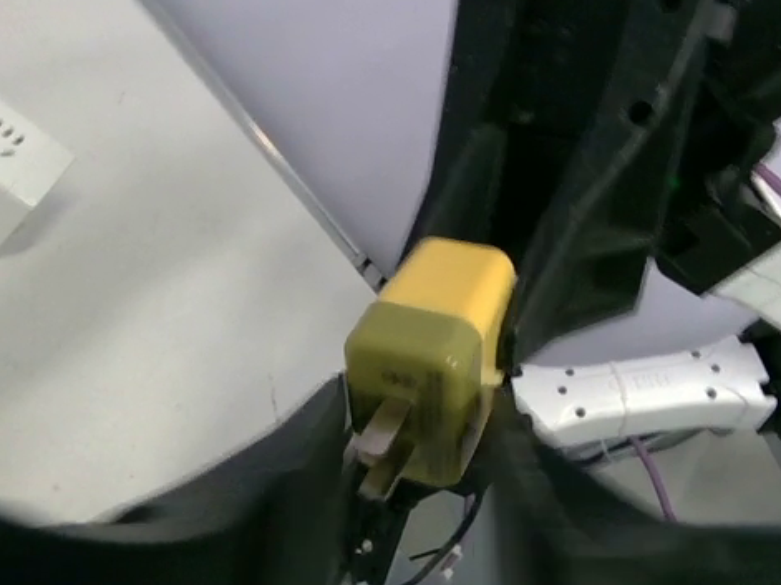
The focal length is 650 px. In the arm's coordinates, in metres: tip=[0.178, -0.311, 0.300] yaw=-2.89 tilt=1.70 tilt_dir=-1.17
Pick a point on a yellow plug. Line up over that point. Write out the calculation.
Yellow plug: pixel (423, 375)
Where the gripper would land: (419, 397)
Offset right in the picture ≈ -0.011 m
Offset up in the picture ≈ -0.010 m (as if seen from straight overhead; perspective puts the point's pixel above the landing spot)
Picture right, in the arm's axes = (cos(yaw), sin(yaw)) = (cos(-2.89), sin(-2.89)) = (-0.969, -0.249)
Picture up, in the arm's axes = (-sin(yaw), cos(yaw)) = (0.249, -0.969)
Move = offset right × picture right + offset up × picture up = -0.011 × (-0.969, -0.249) + (-0.010) × (0.249, -0.969) = (0.008, 0.012) m
Target = tip + move = (0.178, -0.311) + (0.008, 0.012) = (0.186, -0.299) m
Distance to move = √(0.008² + 0.012²) = 0.014 m
Lined up to begin with (within 0.02 m)? 0.014 < 0.02, so yes
